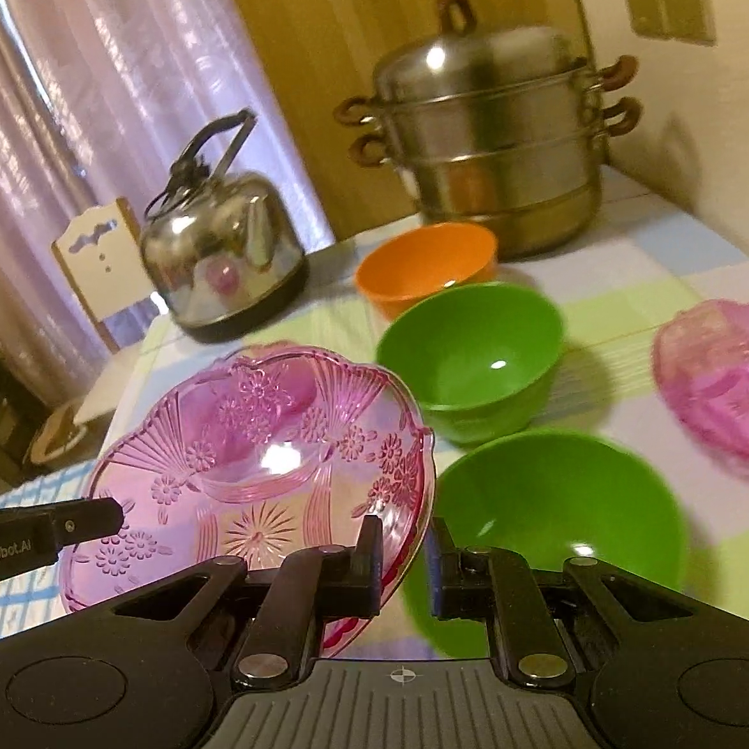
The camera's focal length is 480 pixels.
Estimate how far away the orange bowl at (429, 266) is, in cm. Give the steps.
Real size ≈ 15.1 cm
Opposite edges: (359, 292), (494, 236)
Size in pixels = √((494 − 359)² + (292 − 236)²) = 146 px
Depth = focal length × real size ÷ size in pixels = 480 × 15.1 ÷ 146 = 49.6 cm
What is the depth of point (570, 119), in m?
0.435
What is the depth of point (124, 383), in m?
1.427
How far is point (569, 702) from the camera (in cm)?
4.8
